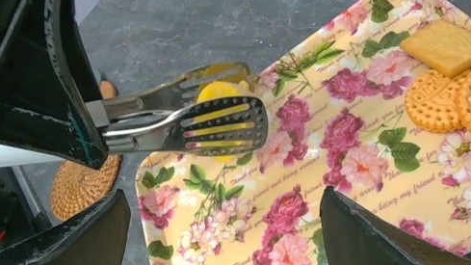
1. If the gripper were to line up with the woven coaster at (81,187), would it shift left or right?
Left
